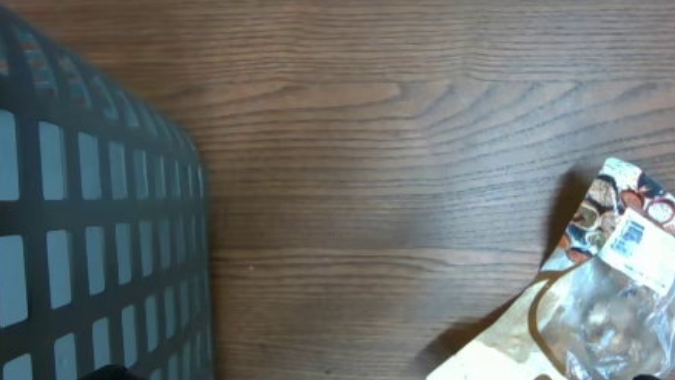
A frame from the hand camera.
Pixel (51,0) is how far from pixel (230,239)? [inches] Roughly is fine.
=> 9 inches
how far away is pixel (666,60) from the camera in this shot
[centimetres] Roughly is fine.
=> It's about 35 centimetres away.
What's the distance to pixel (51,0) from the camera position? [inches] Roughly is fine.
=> The depth is 16 inches.
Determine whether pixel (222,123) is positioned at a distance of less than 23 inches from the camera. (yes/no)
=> yes
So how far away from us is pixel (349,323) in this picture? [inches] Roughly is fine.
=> Approximately 15 inches.
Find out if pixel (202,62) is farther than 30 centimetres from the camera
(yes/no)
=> yes
